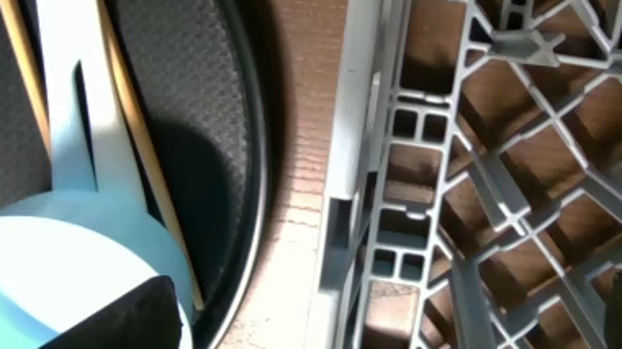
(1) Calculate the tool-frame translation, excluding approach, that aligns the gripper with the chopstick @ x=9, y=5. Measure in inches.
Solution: Left 7.1 inches, up 0.8 inches
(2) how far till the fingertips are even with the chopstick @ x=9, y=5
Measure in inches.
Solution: 6.9 inches
